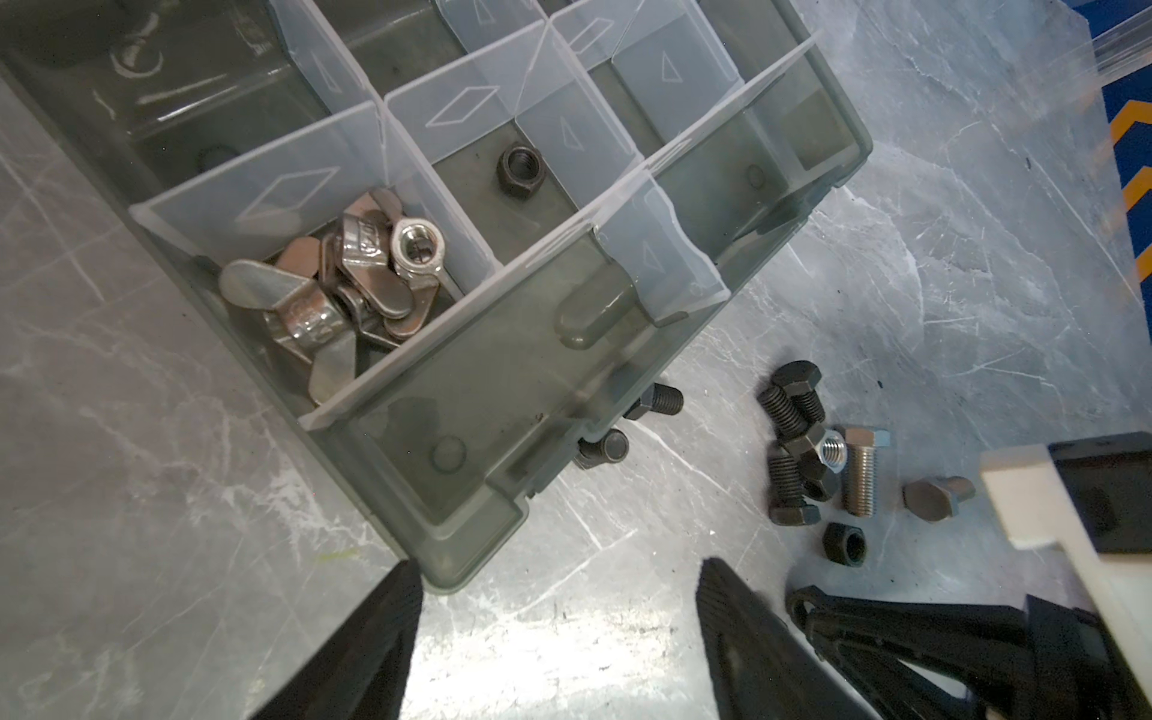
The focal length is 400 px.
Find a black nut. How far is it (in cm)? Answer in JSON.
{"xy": [522, 171], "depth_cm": 20.3}
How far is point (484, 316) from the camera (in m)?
0.188
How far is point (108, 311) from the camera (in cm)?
14.5
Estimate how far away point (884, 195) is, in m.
0.302
